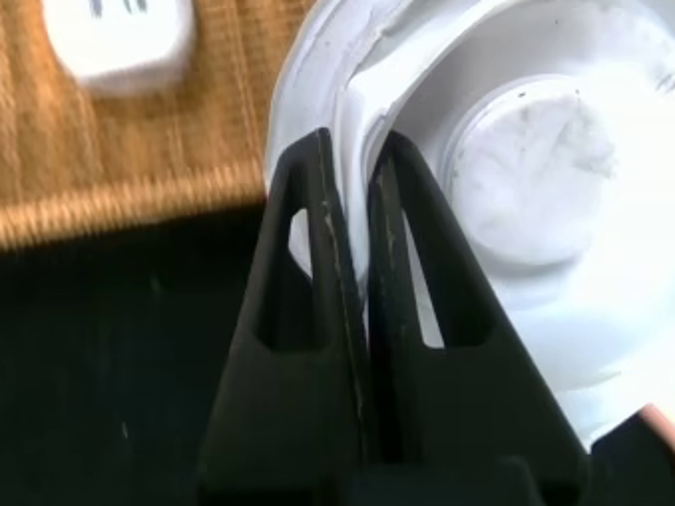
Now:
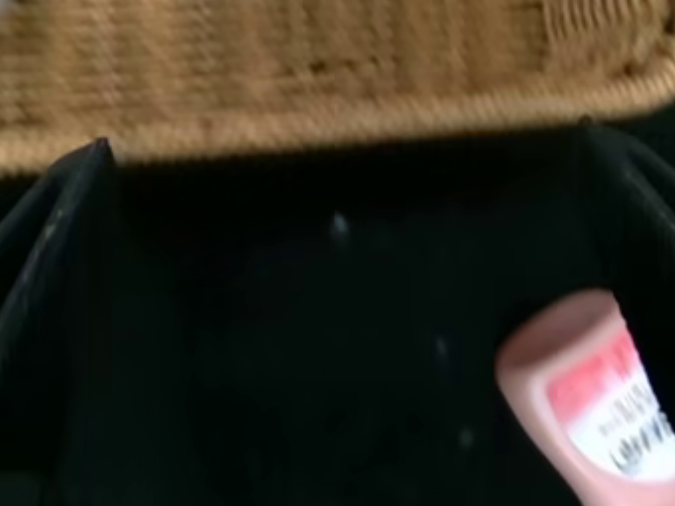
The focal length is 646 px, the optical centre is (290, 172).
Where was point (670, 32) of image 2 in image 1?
out of view
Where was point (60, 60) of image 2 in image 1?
[213, 118]
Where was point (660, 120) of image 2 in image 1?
out of view
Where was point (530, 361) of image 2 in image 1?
hidden
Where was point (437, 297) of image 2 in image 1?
hidden
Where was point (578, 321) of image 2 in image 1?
hidden
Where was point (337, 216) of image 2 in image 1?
hidden
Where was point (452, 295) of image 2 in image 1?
hidden
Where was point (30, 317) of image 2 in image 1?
on the gripper
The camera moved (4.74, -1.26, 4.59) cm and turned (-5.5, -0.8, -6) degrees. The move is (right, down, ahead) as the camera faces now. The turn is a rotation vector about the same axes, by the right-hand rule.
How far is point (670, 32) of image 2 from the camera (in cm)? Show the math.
Match in image 1: out of view, so can't triangulate
Depth ~ 17.4 cm
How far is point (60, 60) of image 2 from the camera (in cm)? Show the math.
Match in image 1: (213, 118)
Lens distortion: small
With the camera's turn undone = (213, 118) rotated by (5.5, 0.8, 6) degrees = (231, 48)
Disparity in x = 231 - 60 = 171 px
Pixels from centre = 231 - 290 = -59 px
Depth = (focal length * move right - pixels from centre * move ahead) / disparity = (646 * 4.74 - (-59) * 4.59) / 171 = (3062.04 - (-270.81)) / 171 = 3332.85 / 171 = 19.5 cm
